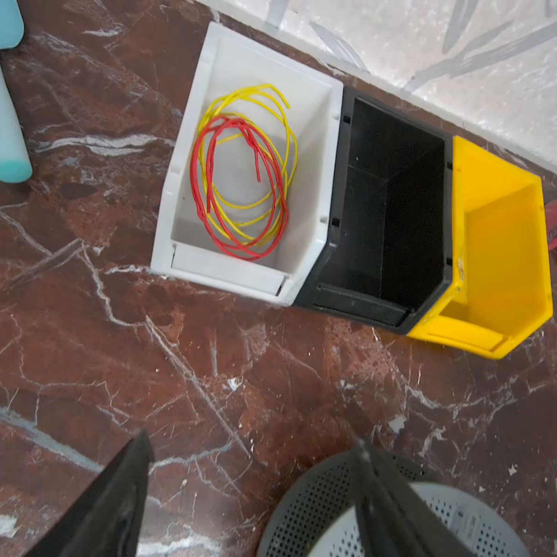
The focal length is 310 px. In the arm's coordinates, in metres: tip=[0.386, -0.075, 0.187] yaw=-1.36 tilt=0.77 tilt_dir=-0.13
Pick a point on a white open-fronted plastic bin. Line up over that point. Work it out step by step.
White open-fronted plastic bin: pixel (236, 62)
Spot straight below the gripper: (179, 398)
Error right in the image ≈ 0.026 m
Error up in the image ≈ 0.249 m
Image right, in the arm's axes = (cos(yaw), sin(yaw)) = (cos(-1.36), sin(-1.36)) = (0.209, -0.978)
Image up, in the arm's axes = (-sin(yaw), cos(yaw)) = (0.978, 0.209)
Move = error right * image right + error up * image up = 0.026 * (0.209, -0.978) + 0.249 * (0.978, 0.209) = (0.249, 0.027) m
New position = tip + move = (0.386, -0.075) + (0.249, 0.027) = (0.635, -0.048) m
Distance to move = sqrt(0.249^2 + 0.027^2) = 0.250 m
Lined up to begin with (within 0.02 m)? 0.250 >= 0.02, so no
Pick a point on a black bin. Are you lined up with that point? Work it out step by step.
Black bin: pixel (378, 277)
Spot straight below the gripper: (179, 398)
Error right in the image ≈ 0.204 m
Error up in the image ≈ 0.109 m
Image right, in the arm's axes = (cos(yaw), sin(yaw)) = (cos(-1.36), sin(-1.36)) = (0.209, -0.978)
Image up, in the arm's axes = (-sin(yaw), cos(yaw)) = (0.978, 0.209)
Move = error right * image right + error up * image up = 0.204 * (0.209, -0.978) + 0.109 * (0.978, 0.209) = (0.149, -0.177) m
New position = tip + move = (0.386, -0.075) + (0.149, -0.177) = (0.535, -0.252) m
Distance to move = sqrt(0.149^2 + (-0.177)^2) = 0.231 m
Lined up (within 0.02 m)? 0.231 >= 0.02, so no
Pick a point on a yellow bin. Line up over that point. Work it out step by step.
Yellow bin: pixel (493, 306)
Spot straight below the gripper: (179, 398)
Error right in the image ≈ 0.327 m
Error up in the image ≈ 0.080 m
Image right, in the arm's axes = (cos(yaw), sin(yaw)) = (cos(-1.36), sin(-1.36)) = (0.209, -0.978)
Image up, in the arm's axes = (-sin(yaw), cos(yaw)) = (0.978, 0.209)
Move = error right * image right + error up * image up = 0.327 * (0.209, -0.978) + 0.080 * (0.978, 0.209) = (0.147, -0.303) m
New position = tip + move = (0.386, -0.075) + (0.147, -0.303) = (0.533, -0.378) m
Distance to move = sqrt(0.147^2 + (-0.303)^2) = 0.337 m
Lined up to begin with (within 0.02 m)? 0.337 >= 0.02, so no
